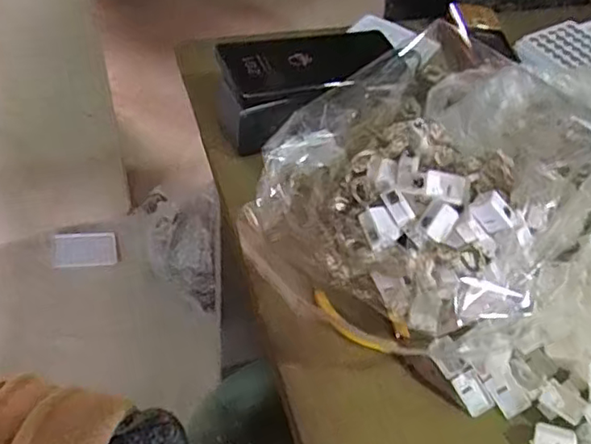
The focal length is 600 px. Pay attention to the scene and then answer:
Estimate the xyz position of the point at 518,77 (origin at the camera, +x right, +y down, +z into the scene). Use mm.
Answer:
(184, -119, 494)

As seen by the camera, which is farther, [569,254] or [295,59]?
[295,59]

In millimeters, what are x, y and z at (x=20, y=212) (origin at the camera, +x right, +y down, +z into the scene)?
(-555, -19, 1228)

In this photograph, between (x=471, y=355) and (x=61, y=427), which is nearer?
(x=61, y=427)

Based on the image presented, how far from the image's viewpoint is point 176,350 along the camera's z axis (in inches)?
47.31

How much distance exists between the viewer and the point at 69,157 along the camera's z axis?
1167 millimetres

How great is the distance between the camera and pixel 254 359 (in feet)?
3.160

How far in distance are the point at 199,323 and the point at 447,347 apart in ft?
2.723

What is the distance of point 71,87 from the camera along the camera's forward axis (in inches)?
41.17

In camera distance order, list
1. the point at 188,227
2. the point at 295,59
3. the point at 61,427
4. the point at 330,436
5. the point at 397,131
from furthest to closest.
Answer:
1. the point at 188,227
2. the point at 295,59
3. the point at 397,131
4. the point at 330,436
5. the point at 61,427

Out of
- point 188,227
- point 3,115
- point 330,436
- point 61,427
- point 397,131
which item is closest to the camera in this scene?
point 61,427

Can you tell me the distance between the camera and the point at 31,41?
3.115 ft

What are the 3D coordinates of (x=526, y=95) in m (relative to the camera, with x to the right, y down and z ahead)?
(0.192, -0.105, 0.499)

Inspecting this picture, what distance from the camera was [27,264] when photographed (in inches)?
50.36

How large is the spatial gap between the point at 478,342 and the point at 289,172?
0.578 ft

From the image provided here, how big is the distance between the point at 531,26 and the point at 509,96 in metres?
0.221

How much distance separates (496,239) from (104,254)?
1.045 meters

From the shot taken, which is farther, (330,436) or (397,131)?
(397,131)

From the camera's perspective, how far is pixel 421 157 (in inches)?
17.38

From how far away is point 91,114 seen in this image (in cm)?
111.4

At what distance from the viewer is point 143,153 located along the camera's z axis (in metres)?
1.473

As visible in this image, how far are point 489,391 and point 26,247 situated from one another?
1.133 metres

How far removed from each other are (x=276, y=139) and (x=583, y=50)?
17.12 inches
